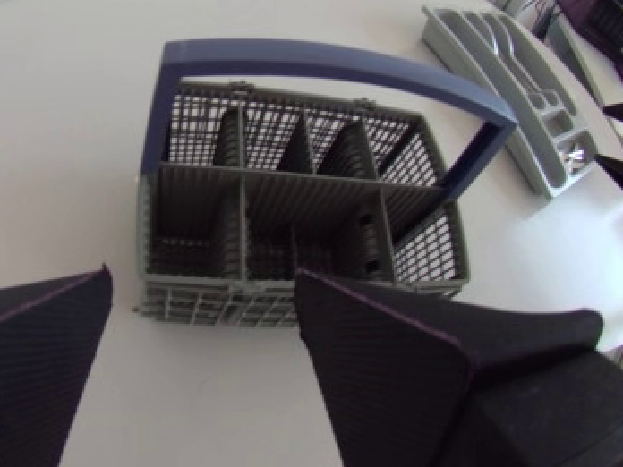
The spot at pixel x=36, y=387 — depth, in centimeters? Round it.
6
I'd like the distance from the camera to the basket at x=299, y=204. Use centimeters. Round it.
30
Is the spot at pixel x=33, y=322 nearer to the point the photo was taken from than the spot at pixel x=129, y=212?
Yes
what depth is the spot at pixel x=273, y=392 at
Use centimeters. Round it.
31
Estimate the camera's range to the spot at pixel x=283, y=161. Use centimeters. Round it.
33
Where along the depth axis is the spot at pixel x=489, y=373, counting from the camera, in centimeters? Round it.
5
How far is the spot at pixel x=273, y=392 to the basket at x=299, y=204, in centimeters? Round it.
15
